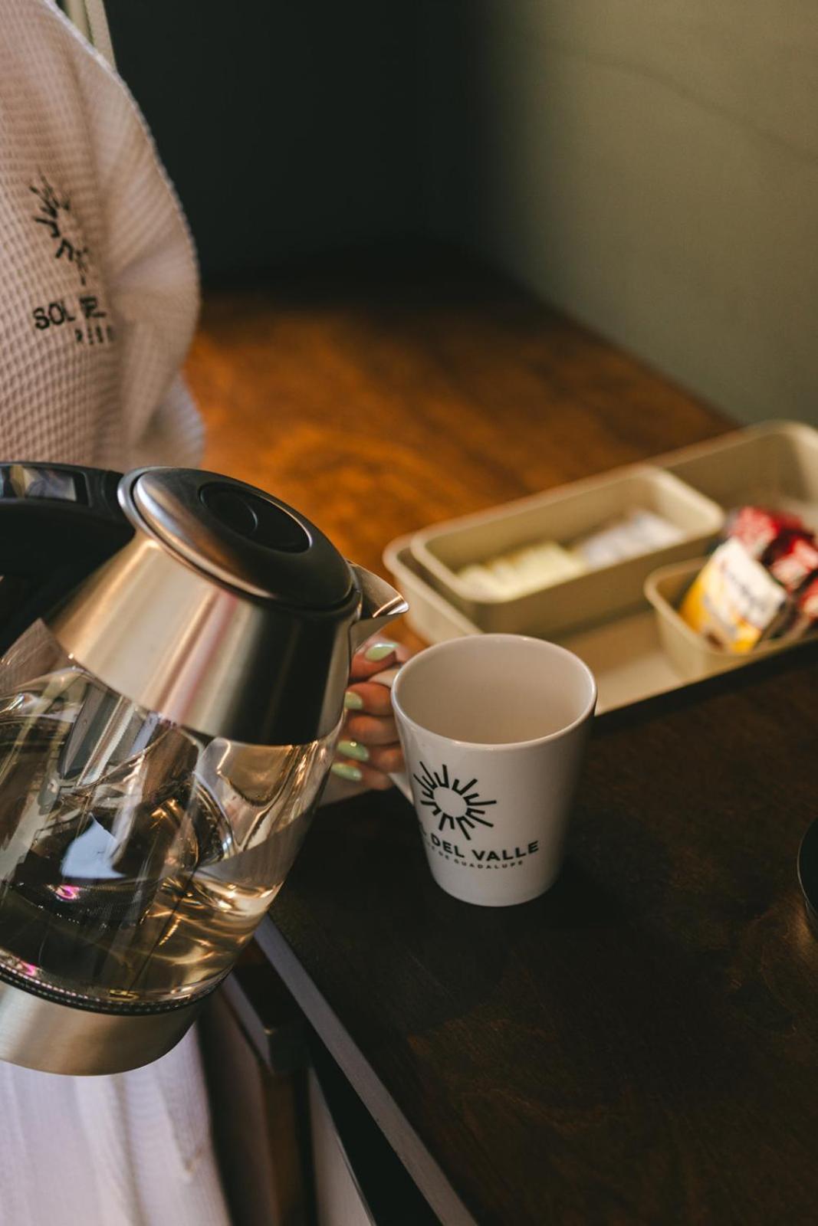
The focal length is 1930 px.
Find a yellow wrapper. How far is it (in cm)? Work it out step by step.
Position in the image: (732, 600)
Endpoints: (730, 650), (736, 541)
Apparent span = √((736 - 730)² + (650 - 541)²) = 109 px
Actual span ≈ 6.6 cm
Distance = focal length · actual span / apparent span = 1930 · 6.6 / 109 = 116.9 cm
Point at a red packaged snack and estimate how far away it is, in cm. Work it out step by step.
Position in the image: (760, 527)
Endpoints: (726, 532), (803, 524)
Apparent span = √((803 - 726)² + (532 - 524)²) = 77 px
Actual span ≈ 4.8 cm
Distance = focal length · actual span / apparent span = 1930 · 4.8 / 77 = 120.3 cm
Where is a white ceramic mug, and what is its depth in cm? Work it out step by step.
Position in the image: (493, 759)
Endpoints: (493, 906), (496, 634)
Apparent span = √((496 - 493)² + (906 - 634)²) = 272 px
Actual span ≈ 11.4 cm
Distance = focal length · actual span / apparent span = 1930 · 11.4 / 272 = 80.9 cm
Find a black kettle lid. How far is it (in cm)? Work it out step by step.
Position in the image: (237, 535)
Endpoints: (122, 481), (349, 591)
Apparent span = √((349 - 122)² + (591 - 481)²) = 252 px
Actual span ≈ 9.3 cm
Distance = focal length · actual span / apparent span = 1930 · 9.3 / 252 = 71.2 cm
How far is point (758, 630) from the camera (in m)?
1.15
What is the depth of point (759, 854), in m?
0.83
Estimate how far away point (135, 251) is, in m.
1.07
